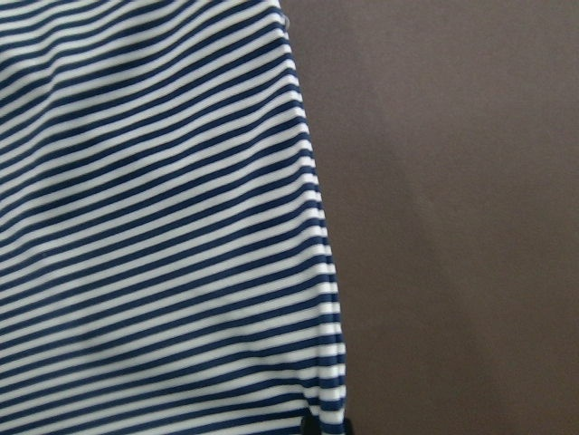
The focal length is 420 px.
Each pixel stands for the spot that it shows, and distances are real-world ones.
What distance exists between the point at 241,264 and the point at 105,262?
0.063 metres

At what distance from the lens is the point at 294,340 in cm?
15.8

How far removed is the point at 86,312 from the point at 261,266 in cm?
8.1

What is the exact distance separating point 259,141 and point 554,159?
12.3 cm

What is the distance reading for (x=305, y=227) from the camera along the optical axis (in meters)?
0.162

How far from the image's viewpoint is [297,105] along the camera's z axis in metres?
0.164

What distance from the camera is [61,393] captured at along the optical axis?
180mm

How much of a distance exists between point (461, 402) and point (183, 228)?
13.8cm

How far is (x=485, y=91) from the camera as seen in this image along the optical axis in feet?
0.576

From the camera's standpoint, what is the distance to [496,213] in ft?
0.574

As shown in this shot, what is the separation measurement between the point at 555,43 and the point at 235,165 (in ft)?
0.468

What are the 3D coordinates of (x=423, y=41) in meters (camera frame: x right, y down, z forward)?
(0.056, -0.074, 0.177)

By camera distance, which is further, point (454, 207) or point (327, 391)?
point (454, 207)

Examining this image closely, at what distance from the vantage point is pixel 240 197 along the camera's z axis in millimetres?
172

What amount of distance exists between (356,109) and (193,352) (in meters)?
0.121

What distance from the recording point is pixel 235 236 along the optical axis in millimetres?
171

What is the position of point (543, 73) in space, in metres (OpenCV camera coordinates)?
(0.105, -0.059, 0.174)

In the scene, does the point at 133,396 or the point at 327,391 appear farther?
the point at 133,396

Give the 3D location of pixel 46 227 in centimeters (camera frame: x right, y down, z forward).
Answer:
(-11.1, 0.5, 19.1)

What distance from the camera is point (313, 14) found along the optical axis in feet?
0.592

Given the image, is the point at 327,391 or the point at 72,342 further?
the point at 72,342
